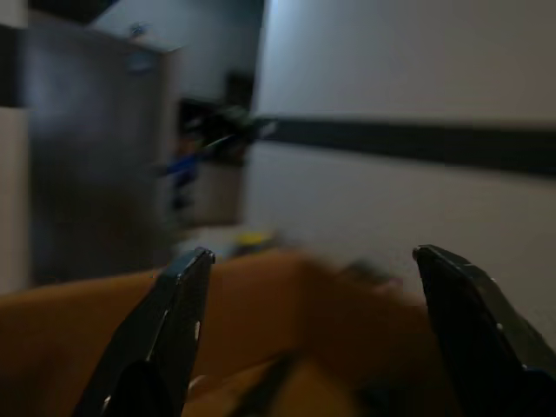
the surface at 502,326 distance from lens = 7.1 cm
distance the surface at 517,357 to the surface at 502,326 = 0.7 cm
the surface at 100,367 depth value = 7.1 cm
